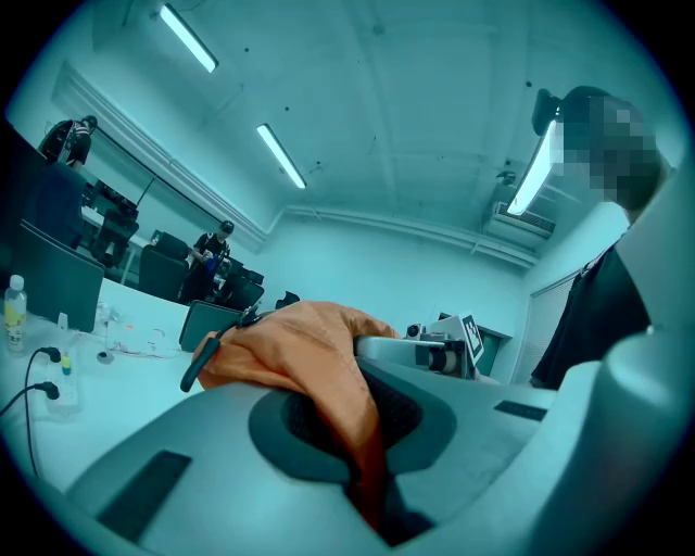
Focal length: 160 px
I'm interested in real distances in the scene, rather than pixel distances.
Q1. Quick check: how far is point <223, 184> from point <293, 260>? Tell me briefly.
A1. ~195 centimetres

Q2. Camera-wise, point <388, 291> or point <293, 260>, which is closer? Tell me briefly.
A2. Closer: point <388, 291>

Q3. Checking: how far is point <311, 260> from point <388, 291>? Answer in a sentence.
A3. I'd say 145 centimetres.

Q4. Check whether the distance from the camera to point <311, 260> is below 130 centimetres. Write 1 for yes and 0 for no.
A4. 0

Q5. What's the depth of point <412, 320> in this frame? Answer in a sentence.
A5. Point <412, 320> sits about 217 centimetres away.

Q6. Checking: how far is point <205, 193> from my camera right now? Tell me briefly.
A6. Depth: 220 centimetres.

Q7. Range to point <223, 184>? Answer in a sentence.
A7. The camera is 229 centimetres from point <223, 184>.

